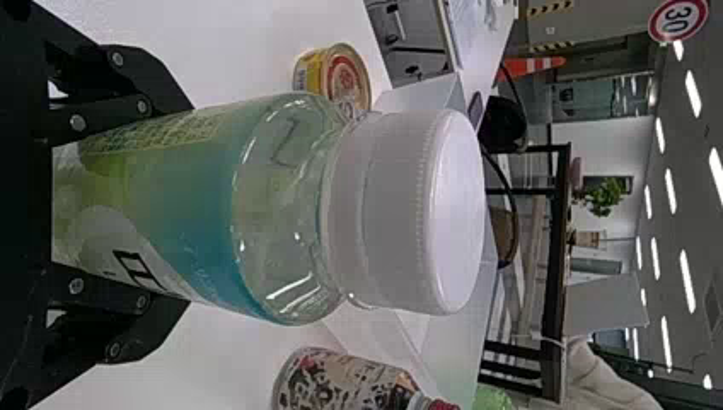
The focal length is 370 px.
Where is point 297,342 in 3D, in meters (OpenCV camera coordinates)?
(-0.054, 0.116, 0.307)

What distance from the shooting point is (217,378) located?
23.8cm

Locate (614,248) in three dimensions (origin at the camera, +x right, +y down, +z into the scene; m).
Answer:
(4.576, 0.814, 6.626)

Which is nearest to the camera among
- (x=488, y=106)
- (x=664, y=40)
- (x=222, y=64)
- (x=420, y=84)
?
(x=222, y=64)

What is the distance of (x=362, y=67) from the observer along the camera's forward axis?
333mm

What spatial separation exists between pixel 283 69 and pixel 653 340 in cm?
778.4

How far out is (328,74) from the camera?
29.2 cm

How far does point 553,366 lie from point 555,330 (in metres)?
0.114

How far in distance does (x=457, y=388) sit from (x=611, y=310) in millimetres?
1021

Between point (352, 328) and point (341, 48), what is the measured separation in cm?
23.9

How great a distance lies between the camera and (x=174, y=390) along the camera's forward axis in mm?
212

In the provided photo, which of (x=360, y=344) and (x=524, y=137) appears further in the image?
(x=524, y=137)

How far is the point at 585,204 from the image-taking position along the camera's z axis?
705.1 cm

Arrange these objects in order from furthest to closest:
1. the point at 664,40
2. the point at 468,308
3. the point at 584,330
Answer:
the point at 664,40 → the point at 584,330 → the point at 468,308

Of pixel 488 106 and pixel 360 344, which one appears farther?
pixel 488 106

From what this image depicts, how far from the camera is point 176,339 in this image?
213 mm

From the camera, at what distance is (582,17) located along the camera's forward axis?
5976 mm

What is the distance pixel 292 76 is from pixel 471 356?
42.7 cm

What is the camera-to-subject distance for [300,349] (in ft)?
1.003

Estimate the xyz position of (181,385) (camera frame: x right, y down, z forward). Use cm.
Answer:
(-10.7, 10.7, 21.6)

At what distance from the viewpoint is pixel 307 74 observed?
292mm

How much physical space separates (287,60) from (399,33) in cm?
211.7
